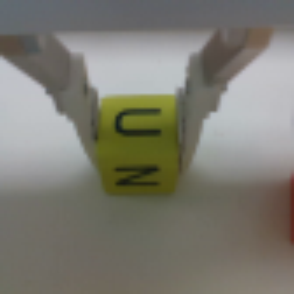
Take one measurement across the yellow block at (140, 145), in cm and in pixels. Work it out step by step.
Real size ≈ 3.4 cm
Edges: (99, 145), (176, 145)
Apparent size = 176 − 99 = 77 px
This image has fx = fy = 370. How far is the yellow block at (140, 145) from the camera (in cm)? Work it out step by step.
Distance from the camera = focal length × real size / apparent size = 370 × 3.4 / 77 = 16.3 cm
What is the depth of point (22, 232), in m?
0.166
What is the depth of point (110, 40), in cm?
24.7
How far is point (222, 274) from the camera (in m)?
0.153
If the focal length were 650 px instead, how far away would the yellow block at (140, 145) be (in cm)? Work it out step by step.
Distance from the camera = focal length × real size / apparent size = 650 × 3.4 / 77 = 28.7 cm
